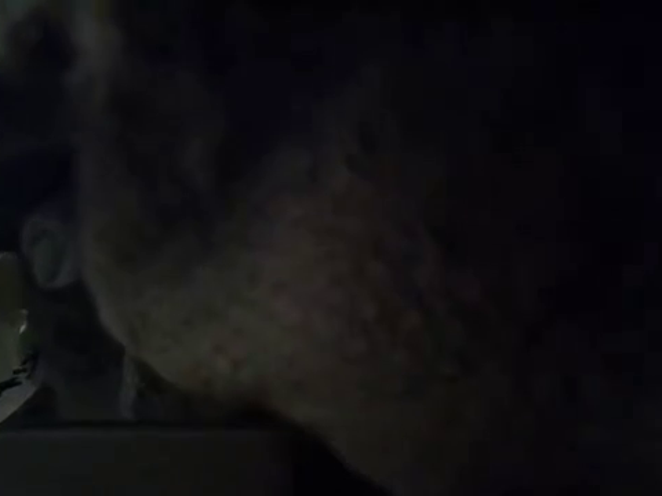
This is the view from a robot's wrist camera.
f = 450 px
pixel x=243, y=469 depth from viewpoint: 0.036 metres
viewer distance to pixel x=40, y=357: 0.091 metres
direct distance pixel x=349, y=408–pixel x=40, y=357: 0.070 metres
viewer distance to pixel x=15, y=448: 0.036 metres
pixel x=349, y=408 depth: 0.053 metres
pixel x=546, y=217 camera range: 0.049 metres
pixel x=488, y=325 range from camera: 0.051 metres
